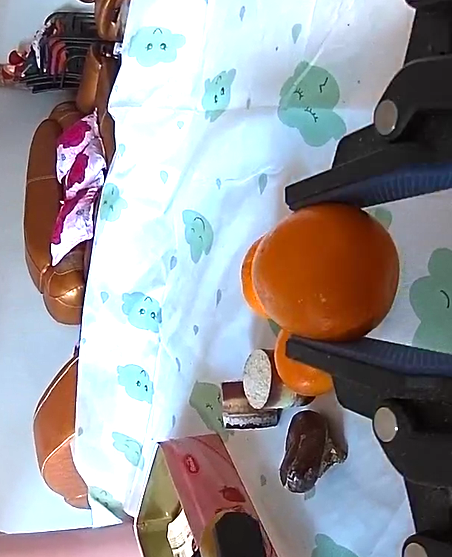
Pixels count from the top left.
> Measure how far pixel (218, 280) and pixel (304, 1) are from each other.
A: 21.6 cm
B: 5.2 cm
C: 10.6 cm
A
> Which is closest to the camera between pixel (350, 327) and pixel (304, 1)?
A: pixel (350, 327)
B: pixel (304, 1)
A
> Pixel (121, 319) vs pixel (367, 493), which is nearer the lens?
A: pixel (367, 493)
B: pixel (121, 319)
A
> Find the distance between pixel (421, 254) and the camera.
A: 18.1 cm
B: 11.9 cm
A
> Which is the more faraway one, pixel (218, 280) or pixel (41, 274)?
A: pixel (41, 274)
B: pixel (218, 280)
A
